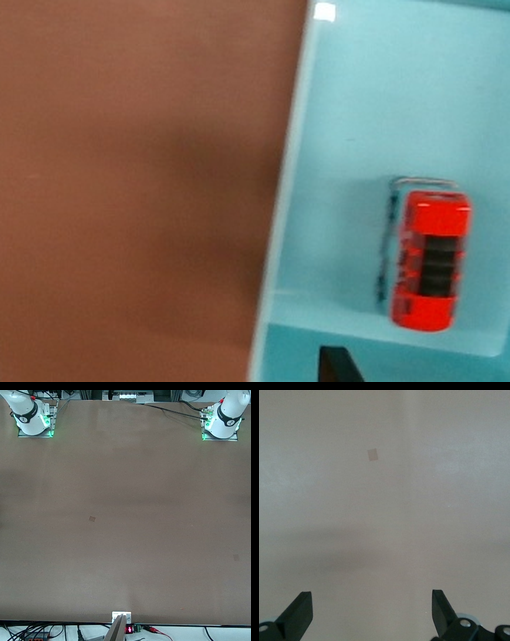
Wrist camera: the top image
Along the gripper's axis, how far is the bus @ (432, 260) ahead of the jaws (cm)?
Approx. 25.0 cm.

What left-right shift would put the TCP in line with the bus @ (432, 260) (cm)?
Should be 19.3 cm right.

